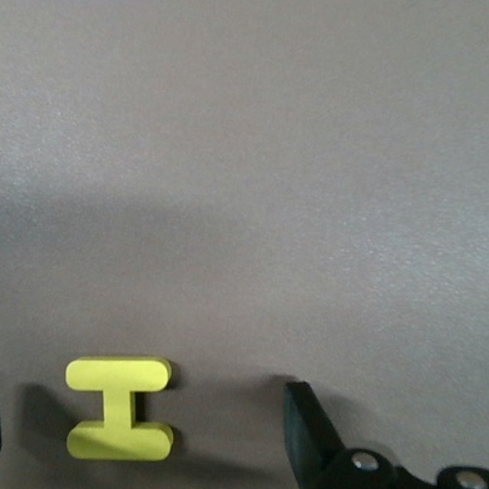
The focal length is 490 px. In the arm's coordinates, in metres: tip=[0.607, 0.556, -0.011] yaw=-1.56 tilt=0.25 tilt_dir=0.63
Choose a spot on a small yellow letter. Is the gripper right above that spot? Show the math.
Small yellow letter: at (114, 438)
Spot straight below the gripper: (142, 390)
Offset right in the image ≈ -0.005 m
Offset up in the image ≈ -0.010 m
Image right, in the arm's axes = (cos(yaw), sin(yaw)) = (cos(-1.56), sin(-1.56)) = (0.011, -1.000)
Image up, in the arm's axes = (-sin(yaw), cos(yaw)) = (1.000, 0.011)
Move = offset right × image right + offset up × image up = -0.005 × (0.011, -1.000) + (-0.010) × (1.000, 0.011) = (-0.010, 0.005) m
Target = tip + move = (0.607, 0.556) + (-0.010, 0.005) = (0.597, 0.561) m
Length of the move = √((-0.010)² + 0.005²) = 0.011 m
Lined up (within 0.02 m)? 0.011 < 0.02, so yes
